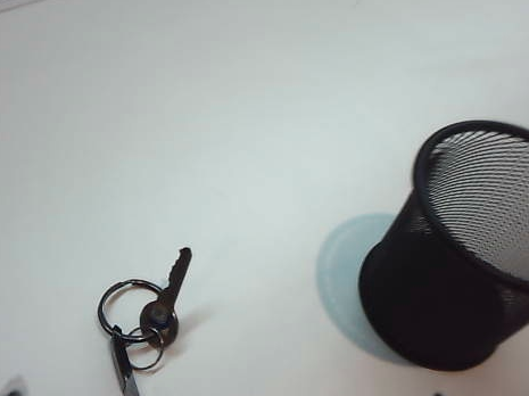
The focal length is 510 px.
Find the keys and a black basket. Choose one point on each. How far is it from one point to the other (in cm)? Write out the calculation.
Keys: pixel (142, 328), depth ≈ 25.5 cm
Black basket: pixel (493, 245), depth ≈ 27.7 cm
Difference across the image ≈ 18.6 cm
Depth difference = 27.7 - 25.5 = 2.2 cm
Straight-line distance = √(difference across the image² + depth difference²) = √(18.6² + 2.2²) = 18.7 cm
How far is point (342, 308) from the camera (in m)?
0.28
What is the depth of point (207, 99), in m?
0.36
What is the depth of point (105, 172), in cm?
31.0
